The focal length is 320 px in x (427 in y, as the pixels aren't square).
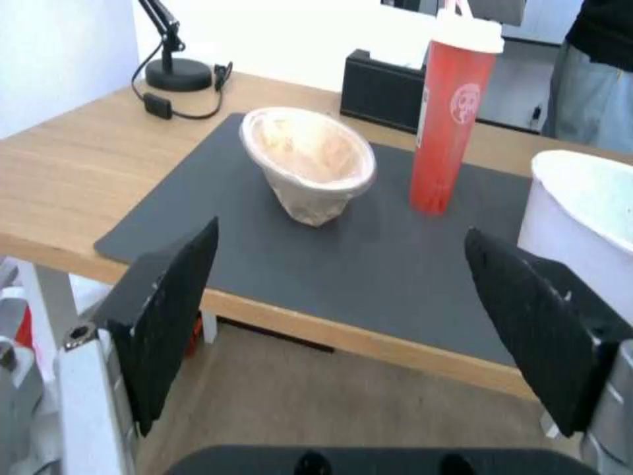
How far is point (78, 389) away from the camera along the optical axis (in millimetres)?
63

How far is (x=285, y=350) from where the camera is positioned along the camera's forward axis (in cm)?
125.8

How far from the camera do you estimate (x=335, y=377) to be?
1.201 meters

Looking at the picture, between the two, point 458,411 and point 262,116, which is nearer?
point 262,116

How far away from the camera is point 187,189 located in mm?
420

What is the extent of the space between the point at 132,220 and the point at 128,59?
84.5cm

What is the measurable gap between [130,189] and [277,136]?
19.9cm

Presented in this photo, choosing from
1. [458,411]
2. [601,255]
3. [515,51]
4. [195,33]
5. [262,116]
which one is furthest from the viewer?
[515,51]

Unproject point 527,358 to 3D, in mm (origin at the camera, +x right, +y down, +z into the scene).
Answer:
(64, 28, 97)

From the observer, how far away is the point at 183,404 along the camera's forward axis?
1.061 meters

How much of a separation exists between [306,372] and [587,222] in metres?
1.037

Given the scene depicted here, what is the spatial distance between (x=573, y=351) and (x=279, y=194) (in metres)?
0.316

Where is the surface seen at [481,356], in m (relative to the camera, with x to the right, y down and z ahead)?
(0.151, 0.082, 0.291)

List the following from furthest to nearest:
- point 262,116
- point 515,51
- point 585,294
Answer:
point 515,51, point 262,116, point 585,294

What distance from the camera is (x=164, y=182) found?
1.392 ft

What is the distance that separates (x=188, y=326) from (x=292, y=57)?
86.0 centimetres

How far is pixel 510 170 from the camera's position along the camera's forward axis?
618 mm

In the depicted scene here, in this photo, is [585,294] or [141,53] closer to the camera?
[585,294]

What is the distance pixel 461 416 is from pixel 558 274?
1.252 m

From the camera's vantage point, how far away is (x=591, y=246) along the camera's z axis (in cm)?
28.3

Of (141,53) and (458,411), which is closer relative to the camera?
(141,53)

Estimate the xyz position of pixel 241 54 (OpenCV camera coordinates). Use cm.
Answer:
(-20.5, -37.8, 89.6)

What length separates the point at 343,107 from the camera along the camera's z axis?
2.302 ft
